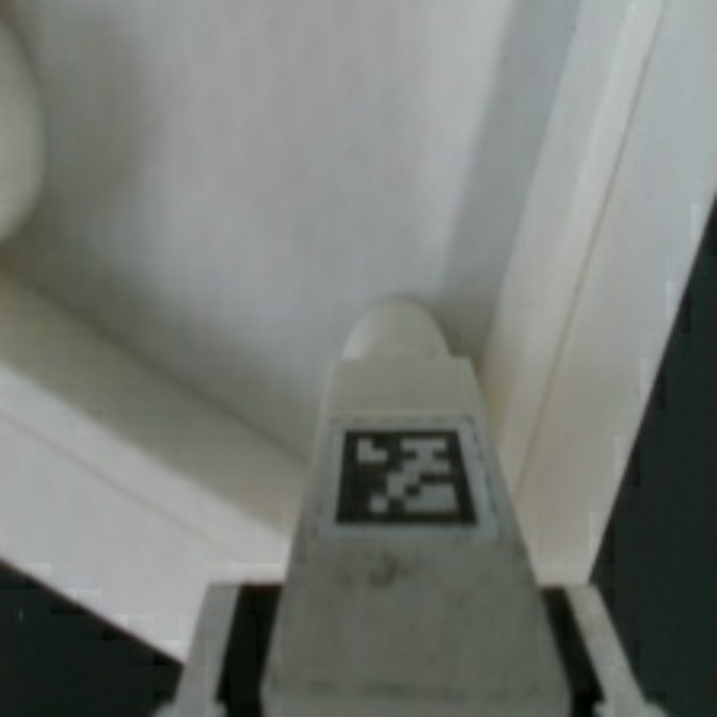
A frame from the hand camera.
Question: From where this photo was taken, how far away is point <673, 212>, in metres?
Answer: I'd say 0.104 m.

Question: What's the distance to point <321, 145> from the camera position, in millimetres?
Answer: About 128 mm from the camera.

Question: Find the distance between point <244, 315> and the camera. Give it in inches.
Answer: Approximately 5.3 in.

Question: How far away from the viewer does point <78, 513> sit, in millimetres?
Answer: About 119 mm.

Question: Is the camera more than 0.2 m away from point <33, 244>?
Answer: nope

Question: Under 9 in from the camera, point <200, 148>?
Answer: yep

